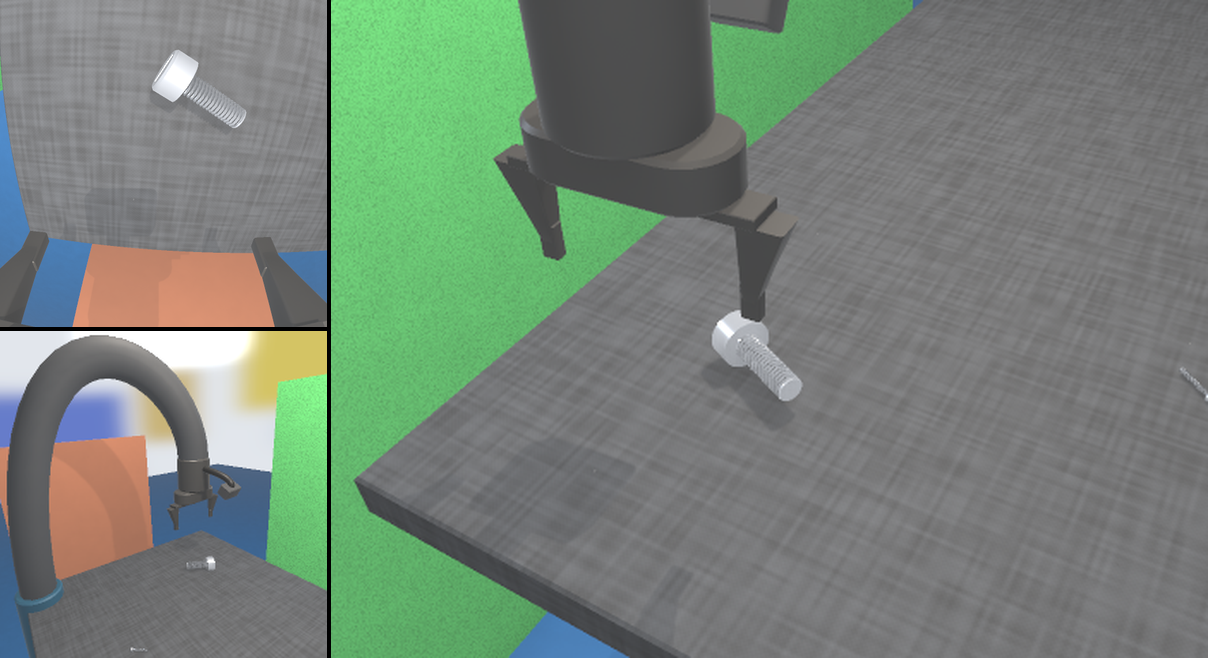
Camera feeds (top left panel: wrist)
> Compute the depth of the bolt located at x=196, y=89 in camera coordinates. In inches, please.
Approx. 6.4 in.
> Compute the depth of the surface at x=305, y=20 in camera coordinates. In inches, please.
Approx. 6.1 in.
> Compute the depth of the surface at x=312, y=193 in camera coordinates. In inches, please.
Approx. 9.2 in.
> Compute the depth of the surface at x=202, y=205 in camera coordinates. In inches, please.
Approx. 9.3 in.
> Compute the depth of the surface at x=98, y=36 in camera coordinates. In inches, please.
Approx. 6.4 in.
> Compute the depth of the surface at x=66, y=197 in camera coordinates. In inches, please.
Approx. 9.1 in.
